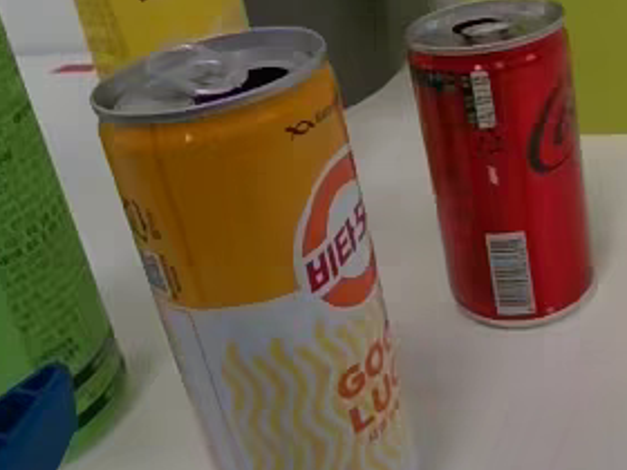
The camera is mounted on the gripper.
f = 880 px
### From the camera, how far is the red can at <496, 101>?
27 centimeters, roughly.

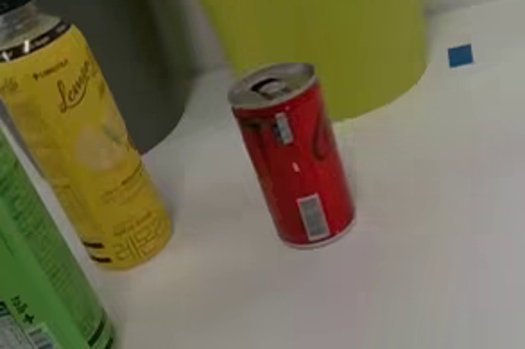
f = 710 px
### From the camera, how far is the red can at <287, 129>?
39 centimeters, roughly.

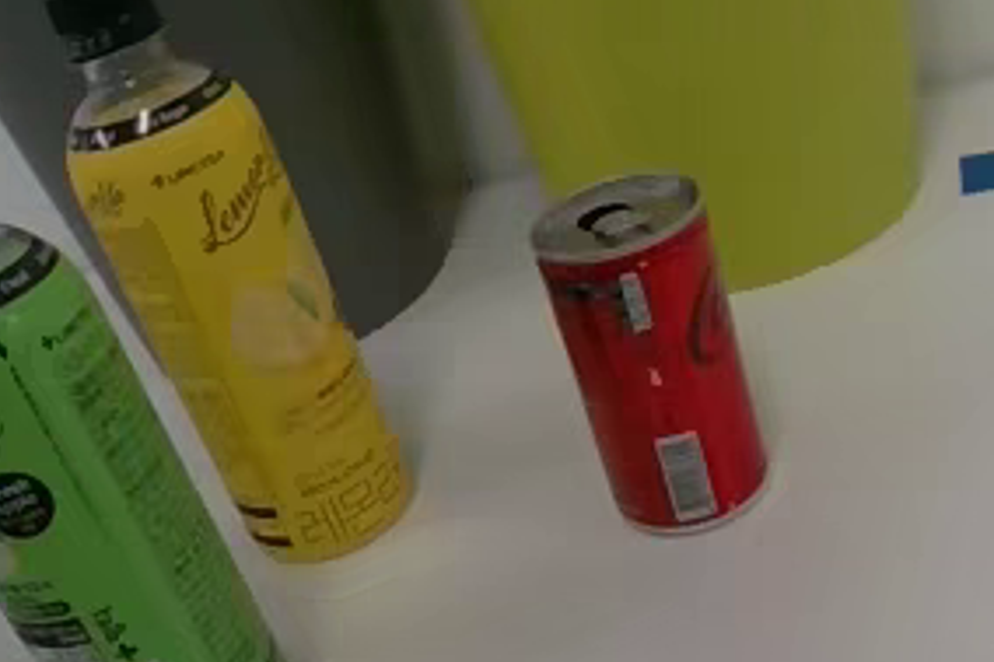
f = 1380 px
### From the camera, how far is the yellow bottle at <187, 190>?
42 centimeters, roughly.

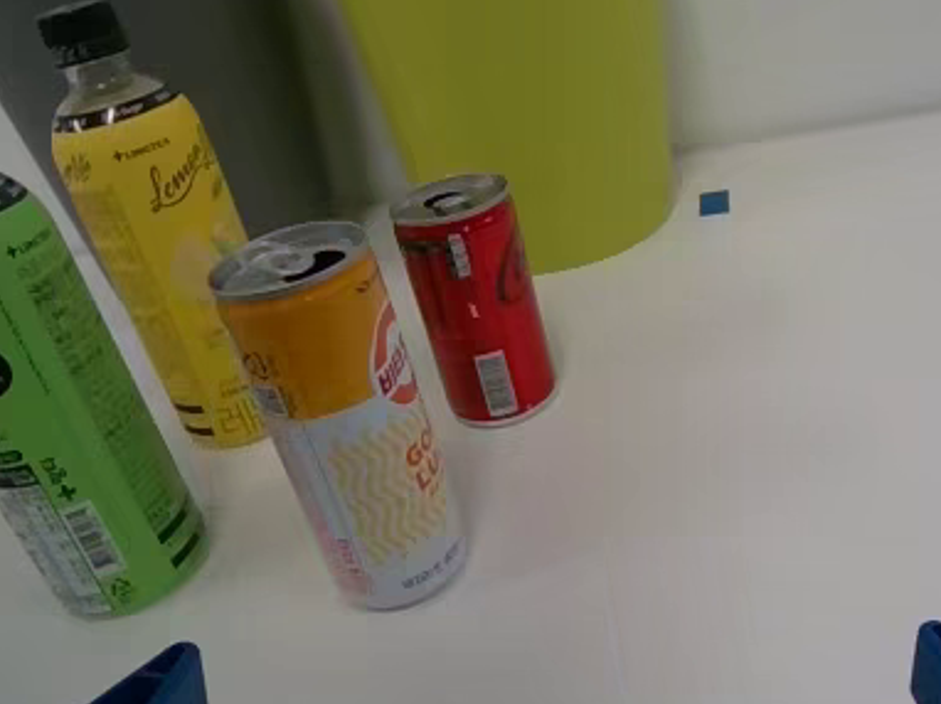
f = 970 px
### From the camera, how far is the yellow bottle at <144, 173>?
41 centimeters, roughly.

